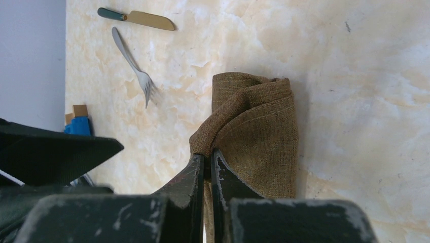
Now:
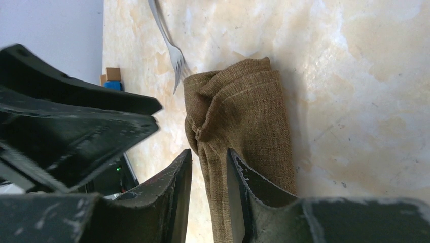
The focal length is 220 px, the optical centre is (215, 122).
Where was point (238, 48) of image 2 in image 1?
[194, 62]
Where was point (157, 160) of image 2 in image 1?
[133, 180]
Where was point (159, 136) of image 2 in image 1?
[134, 155]
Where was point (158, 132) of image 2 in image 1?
[132, 151]
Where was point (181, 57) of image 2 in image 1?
[149, 80]
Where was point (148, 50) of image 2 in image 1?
[117, 81]
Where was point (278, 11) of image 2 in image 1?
[218, 32]
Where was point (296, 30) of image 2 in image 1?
[231, 42]
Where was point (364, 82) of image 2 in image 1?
[275, 65]
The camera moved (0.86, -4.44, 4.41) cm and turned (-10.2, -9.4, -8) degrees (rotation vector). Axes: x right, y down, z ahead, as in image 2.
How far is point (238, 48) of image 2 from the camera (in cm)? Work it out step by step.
Match in image 1: (194, 62)
Lens distortion: small
With the camera's turn undone = (194, 62) rotated by (10.2, 9.4, 8) degrees = (242, 17)
Parallax in y = 17 - 48 = -31 px
Pixels from centre = 17 - 122 = -105 px
Depth = (focal length · move down - pixels from centre · move ahead) / parallax = (220 · (-4.44) - (-105) · 4.41) / (-31) = (-976.8 - (-463.05)) / (-31) = -513.75 / (-31) = 16.6 cm
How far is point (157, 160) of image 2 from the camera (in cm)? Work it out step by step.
Match in image 1: (133, 180)
Lens distortion: small
With the camera's turn undone = (133, 180) rotated by (10.2, 9.4, 8) degrees = (170, 129)
Parallax in y = 129 - 160 = -31 px
Pixels from centre = 129 - 122 = 7 px
Depth = (focal length · move down - pixels from centre · move ahead) / parallax = (220 · (-4.44) - 7 · 4.41) / (-31) = (-976.8 - 30.87) / (-31) = -1007.67 / (-31) = 32.5 cm
